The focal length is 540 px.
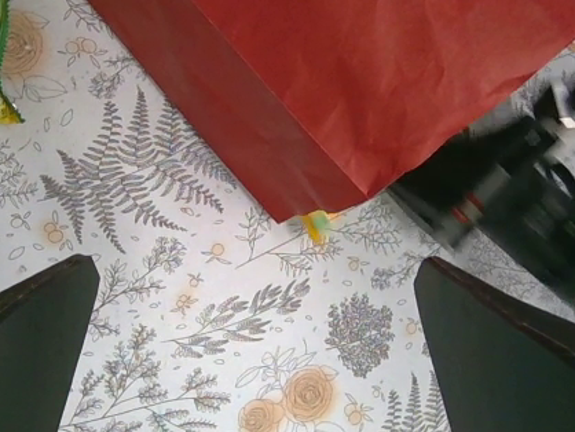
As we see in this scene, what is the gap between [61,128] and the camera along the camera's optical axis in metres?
0.334

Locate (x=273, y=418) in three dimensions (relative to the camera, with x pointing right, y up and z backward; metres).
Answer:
(-0.011, -0.144, -0.386)

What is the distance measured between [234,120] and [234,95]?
26mm

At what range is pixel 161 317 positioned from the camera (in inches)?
14.04

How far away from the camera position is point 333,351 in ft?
1.329

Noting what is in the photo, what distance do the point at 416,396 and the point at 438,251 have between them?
117 mm

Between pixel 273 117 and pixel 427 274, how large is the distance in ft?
0.497

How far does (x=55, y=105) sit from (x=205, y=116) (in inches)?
3.80

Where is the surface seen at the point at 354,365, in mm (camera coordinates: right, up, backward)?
(50, -113, -412)

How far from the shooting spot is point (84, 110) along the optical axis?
1.113ft

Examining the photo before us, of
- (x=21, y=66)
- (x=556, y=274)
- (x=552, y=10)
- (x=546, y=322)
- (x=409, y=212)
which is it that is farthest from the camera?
(x=409, y=212)

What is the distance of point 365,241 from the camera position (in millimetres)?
417

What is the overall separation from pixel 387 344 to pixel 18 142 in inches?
11.87

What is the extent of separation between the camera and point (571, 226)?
34.4cm

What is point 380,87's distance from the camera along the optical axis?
25.0 cm

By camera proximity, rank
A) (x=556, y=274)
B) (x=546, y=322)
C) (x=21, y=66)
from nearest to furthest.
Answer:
(x=546, y=322) → (x=21, y=66) → (x=556, y=274)

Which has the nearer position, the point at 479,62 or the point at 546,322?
the point at 546,322

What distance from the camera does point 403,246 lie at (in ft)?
1.414

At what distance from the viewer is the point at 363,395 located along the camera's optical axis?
414 millimetres

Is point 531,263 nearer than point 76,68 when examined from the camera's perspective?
No

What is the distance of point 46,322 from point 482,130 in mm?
332

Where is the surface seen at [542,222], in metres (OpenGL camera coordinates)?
(0.164, -0.004, -0.348)

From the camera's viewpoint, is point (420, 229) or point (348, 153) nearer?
point (348, 153)
